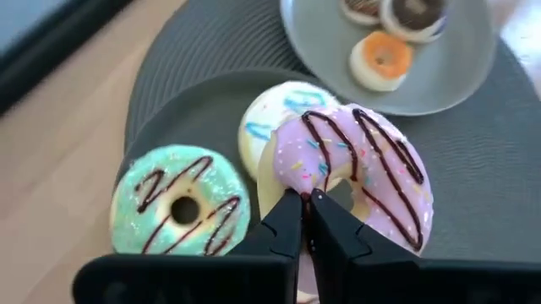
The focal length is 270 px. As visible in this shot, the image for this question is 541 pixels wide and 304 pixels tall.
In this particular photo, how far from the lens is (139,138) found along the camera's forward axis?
17.5 centimetres

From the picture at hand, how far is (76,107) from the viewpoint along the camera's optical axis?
19.4cm

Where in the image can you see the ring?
(297,172)

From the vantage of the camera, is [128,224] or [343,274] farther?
[128,224]

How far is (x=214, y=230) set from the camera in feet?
0.521

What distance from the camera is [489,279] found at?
0.035m

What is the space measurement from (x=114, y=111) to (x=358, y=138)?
174 millimetres

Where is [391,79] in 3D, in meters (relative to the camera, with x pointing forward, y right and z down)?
(0.221, 0.097, -0.061)

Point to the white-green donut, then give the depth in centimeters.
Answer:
(183, 207), 17.1 centimeters

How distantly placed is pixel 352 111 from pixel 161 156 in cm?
11.1

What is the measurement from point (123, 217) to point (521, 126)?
35.0 centimetres

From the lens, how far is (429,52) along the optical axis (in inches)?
10.29

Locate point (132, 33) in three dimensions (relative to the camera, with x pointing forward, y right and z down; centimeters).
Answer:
(21.6, -11.2, -9.7)

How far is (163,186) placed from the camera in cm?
15.5

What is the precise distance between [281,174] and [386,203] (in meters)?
0.047

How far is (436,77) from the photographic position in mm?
255

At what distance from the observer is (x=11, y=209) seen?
173 millimetres

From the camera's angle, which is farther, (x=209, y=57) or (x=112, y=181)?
(x=209, y=57)

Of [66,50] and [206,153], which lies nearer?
[206,153]
